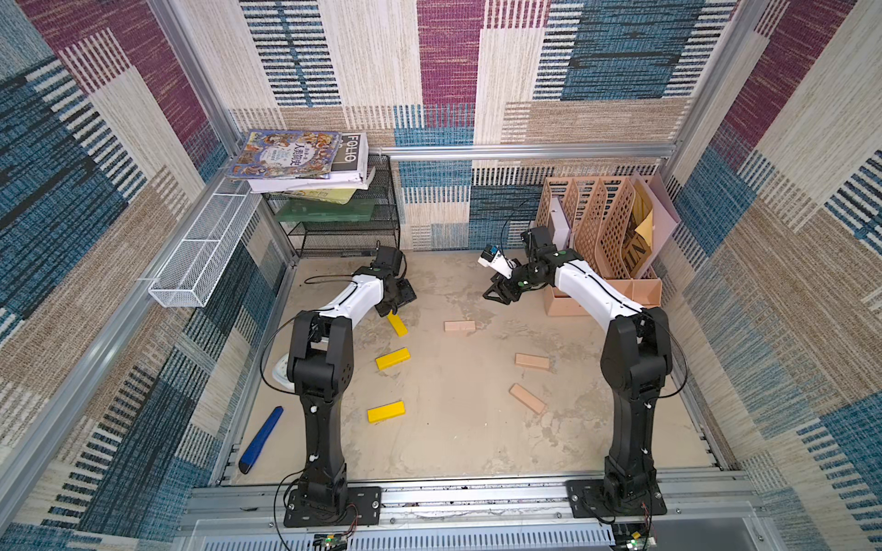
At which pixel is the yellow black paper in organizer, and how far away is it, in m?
(637, 244), 1.008 m
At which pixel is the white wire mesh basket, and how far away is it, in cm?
(189, 272), 72.5 cm
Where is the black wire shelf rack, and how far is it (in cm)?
(314, 223), 116.2 cm
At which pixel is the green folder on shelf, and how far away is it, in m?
(288, 210), 1.014 m
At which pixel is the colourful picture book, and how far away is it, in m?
(269, 154), 0.828 m
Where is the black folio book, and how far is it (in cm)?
(350, 171), 81.5 cm
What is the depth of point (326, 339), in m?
0.604
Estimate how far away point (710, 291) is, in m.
0.877
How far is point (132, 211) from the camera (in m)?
0.638
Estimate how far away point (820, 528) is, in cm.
63.8
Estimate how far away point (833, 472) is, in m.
0.610
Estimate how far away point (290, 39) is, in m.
0.750
